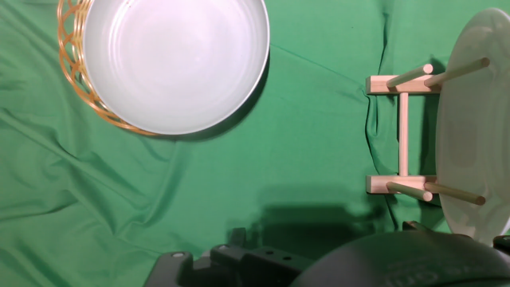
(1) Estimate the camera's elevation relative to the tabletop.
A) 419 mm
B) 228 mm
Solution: A) 419 mm
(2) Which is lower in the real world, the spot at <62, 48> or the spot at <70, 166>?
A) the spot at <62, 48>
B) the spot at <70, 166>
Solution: B) the spot at <70, 166>
